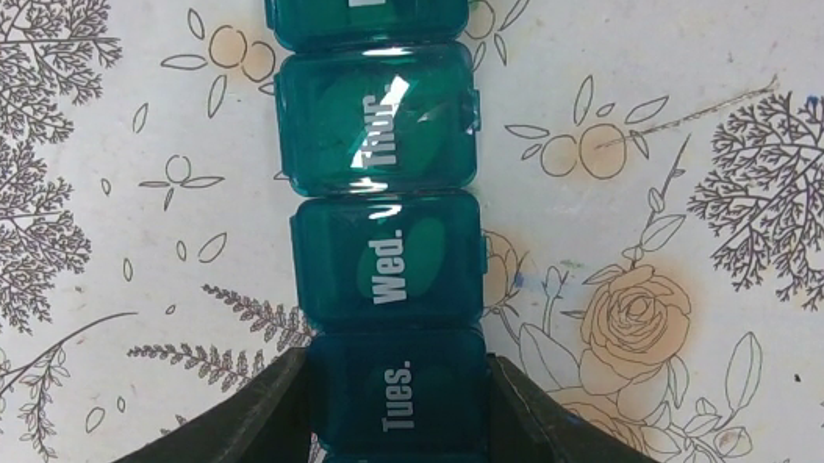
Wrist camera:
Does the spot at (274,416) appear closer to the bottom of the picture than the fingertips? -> Yes.
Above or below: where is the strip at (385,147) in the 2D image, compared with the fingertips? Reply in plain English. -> The strip at (385,147) appears above the fingertips in the 2D image.
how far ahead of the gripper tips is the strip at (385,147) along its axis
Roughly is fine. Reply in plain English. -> 0.02 m forward.
